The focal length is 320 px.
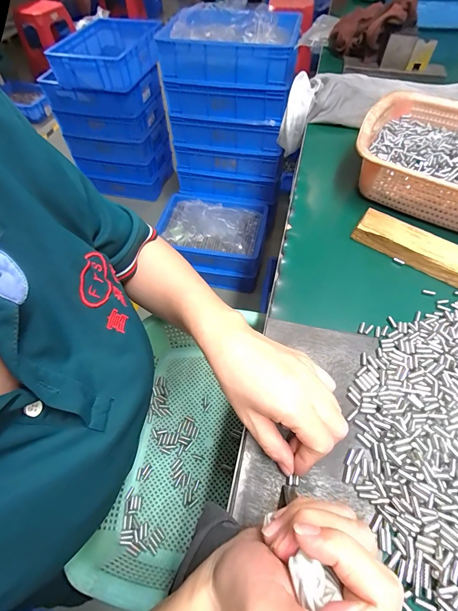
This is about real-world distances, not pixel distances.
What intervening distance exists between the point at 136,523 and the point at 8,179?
0.354 meters

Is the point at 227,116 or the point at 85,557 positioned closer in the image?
the point at 85,557

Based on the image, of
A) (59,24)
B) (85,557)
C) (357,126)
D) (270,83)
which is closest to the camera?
(85,557)

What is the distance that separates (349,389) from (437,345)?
0.328 ft

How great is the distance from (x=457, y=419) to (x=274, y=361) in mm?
161

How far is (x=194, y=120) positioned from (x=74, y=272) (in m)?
0.974

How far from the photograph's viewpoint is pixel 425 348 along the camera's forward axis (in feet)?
0.996

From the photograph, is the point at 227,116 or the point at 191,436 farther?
the point at 227,116

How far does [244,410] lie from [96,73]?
1246 millimetres

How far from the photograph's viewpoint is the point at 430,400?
27.0 centimetres

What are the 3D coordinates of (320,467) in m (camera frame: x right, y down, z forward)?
(0.074, 0.130, 0.253)

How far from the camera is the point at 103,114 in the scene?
1176 millimetres

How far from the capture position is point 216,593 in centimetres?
15.8

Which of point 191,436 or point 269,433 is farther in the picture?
point 191,436

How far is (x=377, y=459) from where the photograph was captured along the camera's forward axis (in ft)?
0.827

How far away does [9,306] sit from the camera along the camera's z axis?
0.172 metres

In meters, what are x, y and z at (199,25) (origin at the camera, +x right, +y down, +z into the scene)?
(-0.087, -0.828, 0.935)

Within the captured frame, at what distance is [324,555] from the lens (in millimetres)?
138

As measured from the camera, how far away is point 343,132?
0.541 meters

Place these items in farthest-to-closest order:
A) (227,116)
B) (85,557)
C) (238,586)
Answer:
1. (227,116)
2. (85,557)
3. (238,586)

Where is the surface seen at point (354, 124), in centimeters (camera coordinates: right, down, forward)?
(21.1, -30.3, 52.9)

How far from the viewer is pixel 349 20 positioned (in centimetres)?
64.5

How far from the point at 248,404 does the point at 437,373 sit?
0.600 feet
